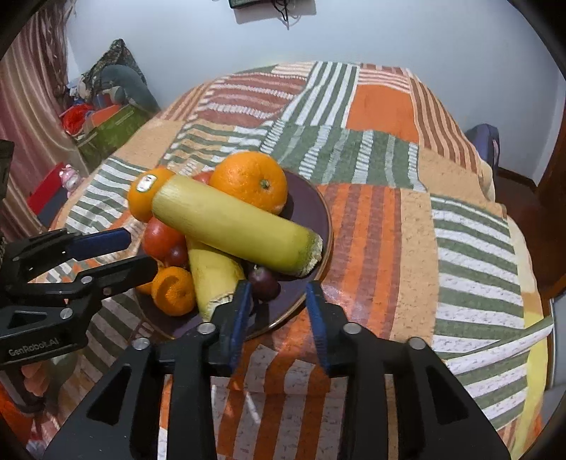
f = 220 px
From where the camera is, is point x=350, y=204 the more distant one compared to point x=316, y=110?
=> no
Find the distance between the dark purple plate at pixel x=311, y=209 and the camera.
=> 18.5 centimetres
Distance of point x=380, y=209 from the lens?
=> 18.9 centimetres
Could you figure out which of point x=364, y=270 and point x=312, y=180 is farther away?
=> point x=312, y=180
From the camera, how far is point x=222, y=180?
=> 16.3 centimetres
what depth is point x=111, y=355 at
=> 13.2 centimetres
How far would I have to move to get from point x=380, y=209 to point x=111, y=355 in a straight line?
=> 28.6 centimetres
